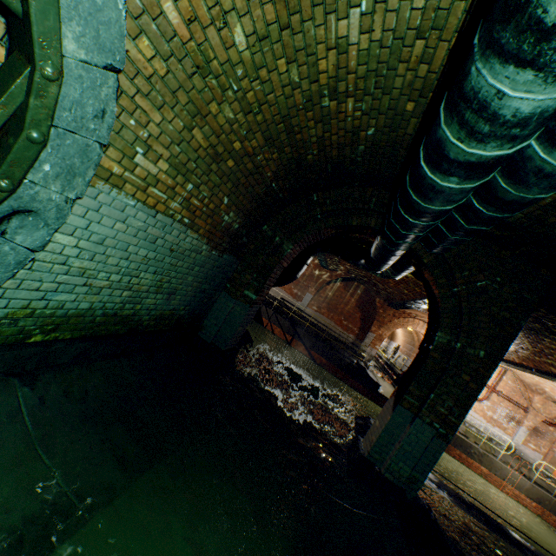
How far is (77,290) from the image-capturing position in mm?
2736

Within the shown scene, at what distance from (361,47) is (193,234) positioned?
9.07ft

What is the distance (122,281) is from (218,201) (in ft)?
5.20

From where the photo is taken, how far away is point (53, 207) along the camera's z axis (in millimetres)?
1854

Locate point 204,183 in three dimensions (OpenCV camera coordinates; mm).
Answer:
(-892, -1146, 3379)

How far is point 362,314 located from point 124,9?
19.5m

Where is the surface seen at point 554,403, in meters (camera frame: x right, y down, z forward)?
(15.32, 6.95, 15.39)

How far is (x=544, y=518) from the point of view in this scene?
14.2m

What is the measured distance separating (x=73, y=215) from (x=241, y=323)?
380 cm

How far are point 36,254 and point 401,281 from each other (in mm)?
11274

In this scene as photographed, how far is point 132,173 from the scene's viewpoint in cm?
252

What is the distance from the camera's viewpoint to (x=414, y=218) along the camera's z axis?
3242 mm

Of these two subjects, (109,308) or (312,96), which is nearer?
(312,96)

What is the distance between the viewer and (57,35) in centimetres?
117

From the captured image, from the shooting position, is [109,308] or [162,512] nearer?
[162,512]

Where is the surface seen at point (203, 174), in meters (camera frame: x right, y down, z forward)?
(-0.87, -1.22, 3.26)

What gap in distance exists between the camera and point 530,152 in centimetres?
212

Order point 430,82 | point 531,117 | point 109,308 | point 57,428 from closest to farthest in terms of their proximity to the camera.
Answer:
point 531,117 < point 57,428 < point 430,82 < point 109,308

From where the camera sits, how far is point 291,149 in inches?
151

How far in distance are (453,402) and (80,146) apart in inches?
225

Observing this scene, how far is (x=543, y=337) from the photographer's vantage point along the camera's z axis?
8023mm

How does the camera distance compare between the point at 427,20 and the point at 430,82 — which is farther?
the point at 430,82

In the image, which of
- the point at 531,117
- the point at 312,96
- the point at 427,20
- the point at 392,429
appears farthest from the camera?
the point at 392,429
